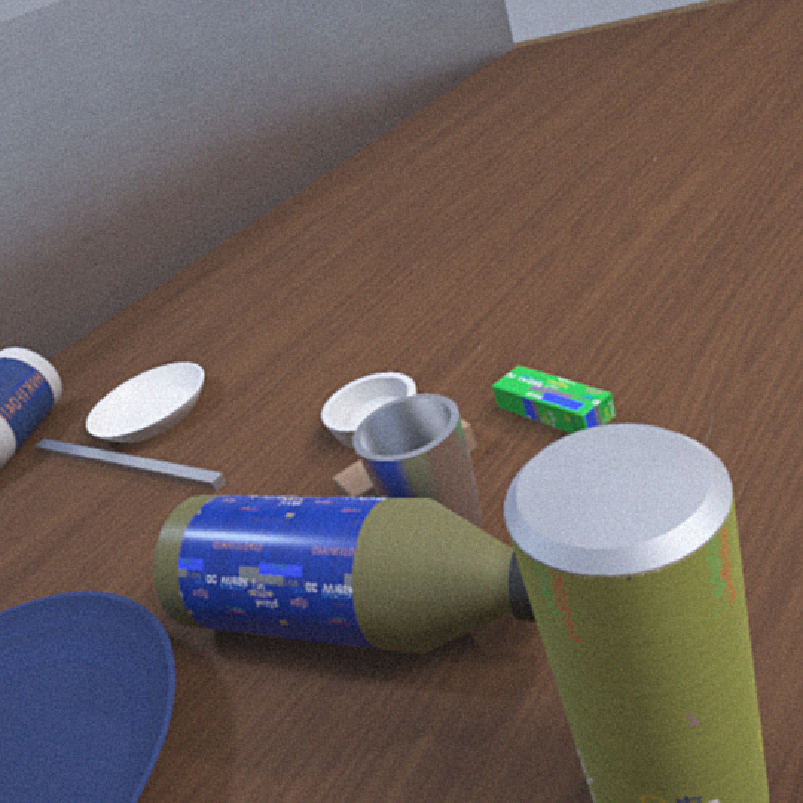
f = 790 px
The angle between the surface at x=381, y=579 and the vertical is 43 deg.
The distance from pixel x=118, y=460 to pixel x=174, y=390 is 0.096 m.
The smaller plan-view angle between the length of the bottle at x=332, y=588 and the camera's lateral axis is 21 deg.
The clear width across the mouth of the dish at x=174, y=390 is 0.094 m.
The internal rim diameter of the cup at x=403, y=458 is 0.044 m.
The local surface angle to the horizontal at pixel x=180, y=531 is 19 deg.
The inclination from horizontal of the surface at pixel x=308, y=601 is 68 deg.
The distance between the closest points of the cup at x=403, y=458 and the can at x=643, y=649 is 0.118 m.
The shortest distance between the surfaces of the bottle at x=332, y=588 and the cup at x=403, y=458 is 0.005 m.
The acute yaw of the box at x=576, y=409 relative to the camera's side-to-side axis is 50 deg.
